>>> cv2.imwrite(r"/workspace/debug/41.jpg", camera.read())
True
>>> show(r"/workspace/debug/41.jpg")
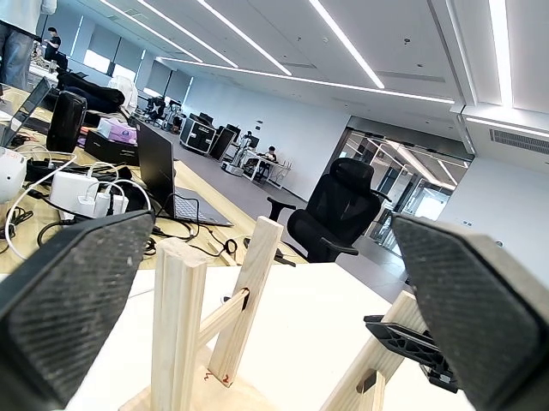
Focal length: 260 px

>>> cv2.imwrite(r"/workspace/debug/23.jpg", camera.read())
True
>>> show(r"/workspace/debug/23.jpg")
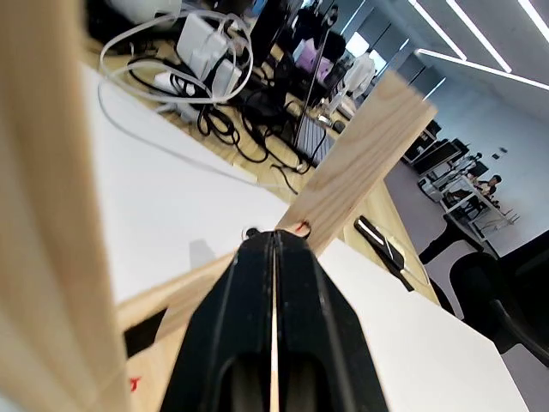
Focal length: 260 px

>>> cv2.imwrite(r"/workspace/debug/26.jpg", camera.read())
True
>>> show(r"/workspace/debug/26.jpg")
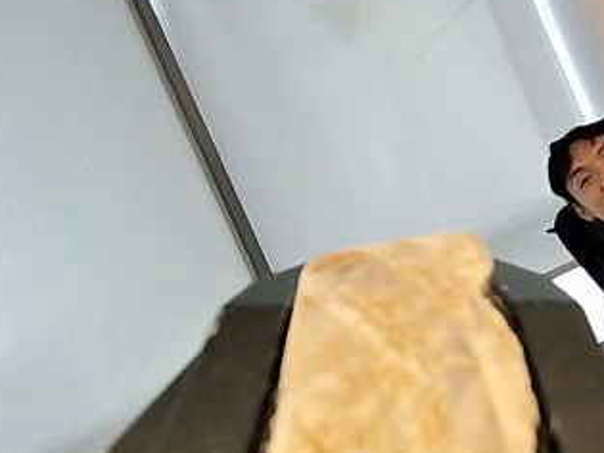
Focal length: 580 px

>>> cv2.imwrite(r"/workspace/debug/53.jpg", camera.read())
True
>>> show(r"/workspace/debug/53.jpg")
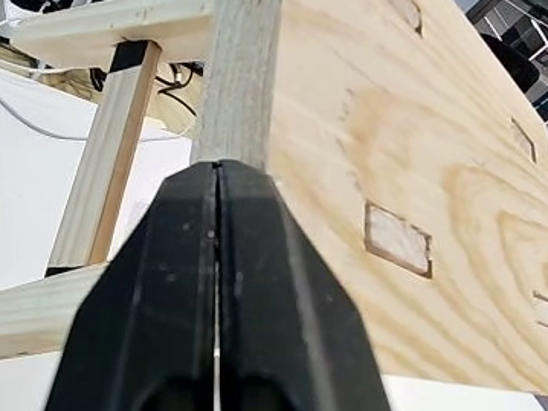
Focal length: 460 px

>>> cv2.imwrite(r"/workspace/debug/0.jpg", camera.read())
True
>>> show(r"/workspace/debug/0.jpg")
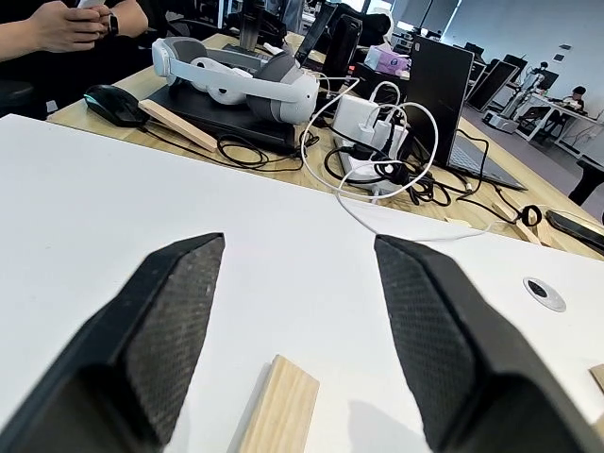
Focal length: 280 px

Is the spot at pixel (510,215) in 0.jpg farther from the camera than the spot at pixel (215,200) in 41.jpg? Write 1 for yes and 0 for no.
0
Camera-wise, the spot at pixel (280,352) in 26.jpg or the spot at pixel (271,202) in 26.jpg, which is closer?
spot at pixel (280,352) in 26.jpg
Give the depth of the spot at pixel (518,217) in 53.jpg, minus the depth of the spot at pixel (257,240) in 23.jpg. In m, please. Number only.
0.146
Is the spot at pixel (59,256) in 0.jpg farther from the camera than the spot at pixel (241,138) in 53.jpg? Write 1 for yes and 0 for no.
1
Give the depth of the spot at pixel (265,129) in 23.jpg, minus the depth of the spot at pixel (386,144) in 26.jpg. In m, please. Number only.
-1.056
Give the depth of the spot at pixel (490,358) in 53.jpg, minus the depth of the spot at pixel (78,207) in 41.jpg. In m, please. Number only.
-0.361
